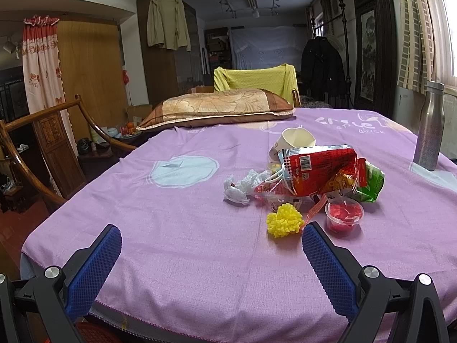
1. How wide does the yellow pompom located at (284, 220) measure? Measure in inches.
~1.9 inches
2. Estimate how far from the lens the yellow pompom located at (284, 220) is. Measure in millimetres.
~269 millimetres
